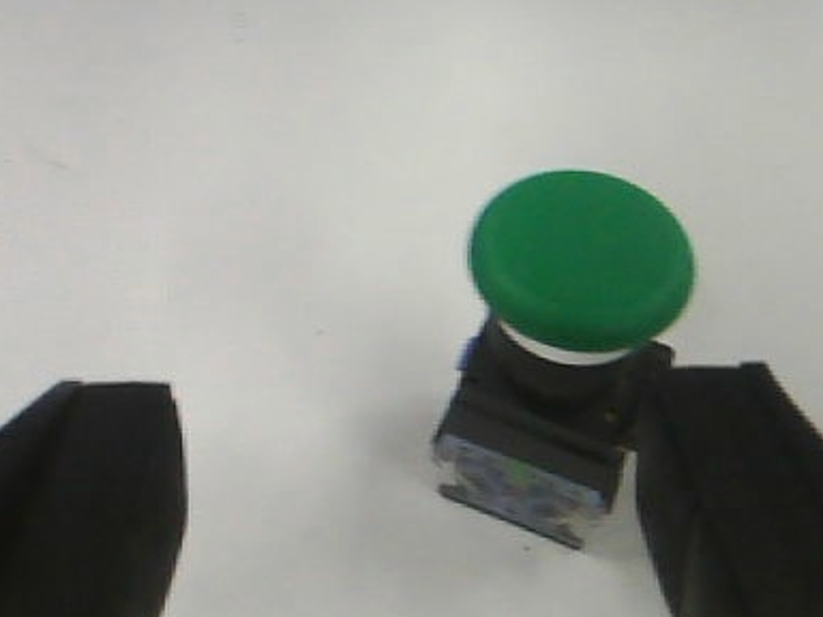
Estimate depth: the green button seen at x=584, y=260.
17.4 centimeters.
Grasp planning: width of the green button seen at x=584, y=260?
3.7 centimeters.
